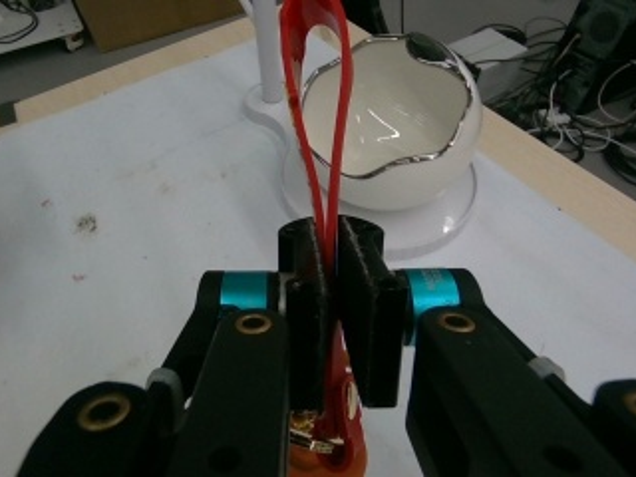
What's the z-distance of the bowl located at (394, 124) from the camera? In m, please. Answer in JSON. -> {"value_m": 0.375}
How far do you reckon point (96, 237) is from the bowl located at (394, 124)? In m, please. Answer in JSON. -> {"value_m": 0.270}
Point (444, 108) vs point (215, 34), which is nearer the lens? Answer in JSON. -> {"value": "point (444, 108)"}
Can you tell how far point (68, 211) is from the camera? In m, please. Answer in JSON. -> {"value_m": 0.365}
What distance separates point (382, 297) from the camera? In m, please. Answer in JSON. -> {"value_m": 0.078}
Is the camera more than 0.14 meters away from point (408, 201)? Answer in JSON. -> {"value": true}
